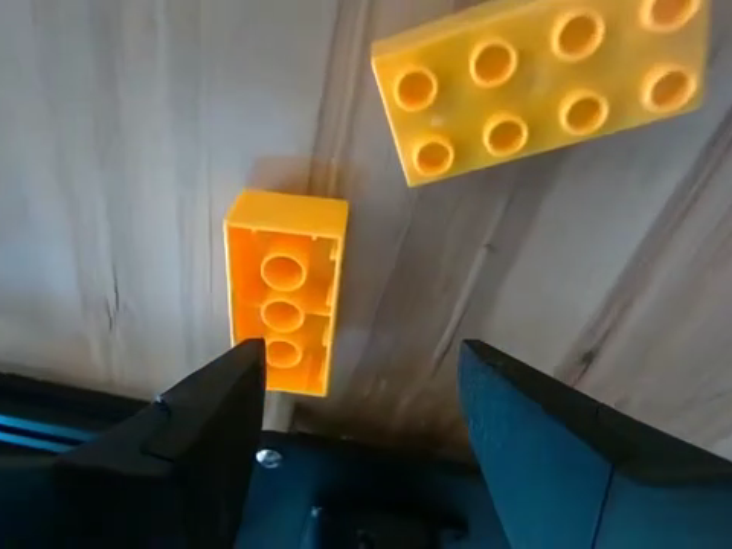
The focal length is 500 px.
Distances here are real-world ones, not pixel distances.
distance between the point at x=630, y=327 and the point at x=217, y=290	142mm
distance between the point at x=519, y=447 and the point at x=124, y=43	131mm
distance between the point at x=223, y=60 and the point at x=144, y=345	116mm
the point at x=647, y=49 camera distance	102mm
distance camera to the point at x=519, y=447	85mm
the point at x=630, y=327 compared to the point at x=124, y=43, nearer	the point at x=124, y=43
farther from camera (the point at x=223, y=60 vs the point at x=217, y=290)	the point at x=217, y=290
